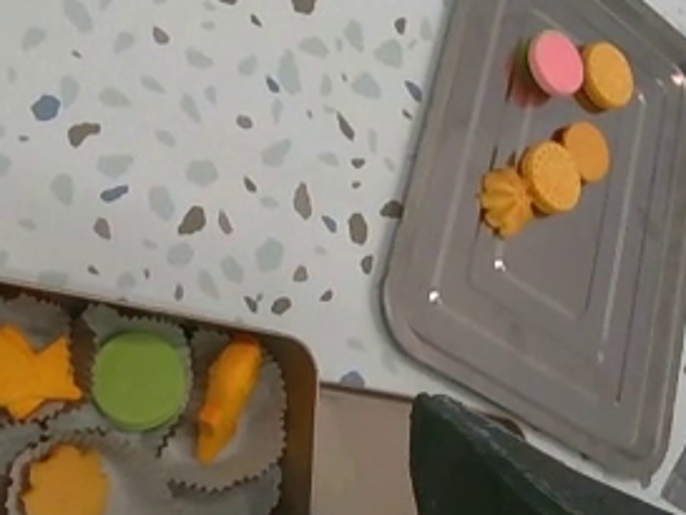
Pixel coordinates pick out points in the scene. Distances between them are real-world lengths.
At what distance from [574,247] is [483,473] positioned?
0.589m

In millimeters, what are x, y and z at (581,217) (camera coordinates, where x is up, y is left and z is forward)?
(28, -159, 703)

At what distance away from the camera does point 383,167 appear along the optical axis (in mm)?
595

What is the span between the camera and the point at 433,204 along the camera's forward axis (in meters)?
0.613

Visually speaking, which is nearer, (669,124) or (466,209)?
(466,209)

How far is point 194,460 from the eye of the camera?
1.486 feet

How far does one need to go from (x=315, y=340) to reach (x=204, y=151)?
0.119 metres

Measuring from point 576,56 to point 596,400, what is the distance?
234 millimetres

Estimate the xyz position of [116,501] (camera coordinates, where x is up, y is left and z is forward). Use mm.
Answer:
(-111, 102, 434)

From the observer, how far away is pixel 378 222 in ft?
1.918

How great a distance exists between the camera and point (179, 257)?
495 millimetres

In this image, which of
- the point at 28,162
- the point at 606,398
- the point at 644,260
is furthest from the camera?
the point at 644,260

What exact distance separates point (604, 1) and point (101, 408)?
1.676 feet

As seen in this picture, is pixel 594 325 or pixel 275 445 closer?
pixel 275 445

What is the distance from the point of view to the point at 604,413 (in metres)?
0.679

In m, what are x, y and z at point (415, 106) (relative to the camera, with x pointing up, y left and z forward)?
(0.093, -0.043, 0.622)

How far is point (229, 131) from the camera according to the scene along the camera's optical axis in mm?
528

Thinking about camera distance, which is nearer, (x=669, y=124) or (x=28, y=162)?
(x=28, y=162)

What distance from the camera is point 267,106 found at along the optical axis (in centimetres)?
54.8

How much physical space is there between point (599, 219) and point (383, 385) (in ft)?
0.773

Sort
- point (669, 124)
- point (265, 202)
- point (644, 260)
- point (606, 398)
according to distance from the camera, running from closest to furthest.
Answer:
point (265, 202) → point (606, 398) → point (644, 260) → point (669, 124)

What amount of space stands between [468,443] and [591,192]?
61.3 centimetres

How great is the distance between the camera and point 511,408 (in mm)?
622
